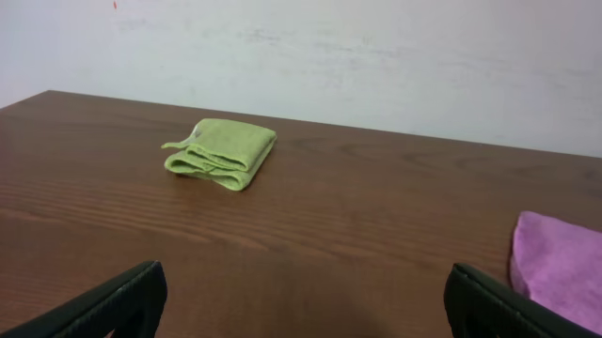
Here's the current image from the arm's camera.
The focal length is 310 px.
Which is closest to the pincers, the lime-green cloth @ (227, 146) or the violet-purple cloth @ (557, 247)? The lime-green cloth.
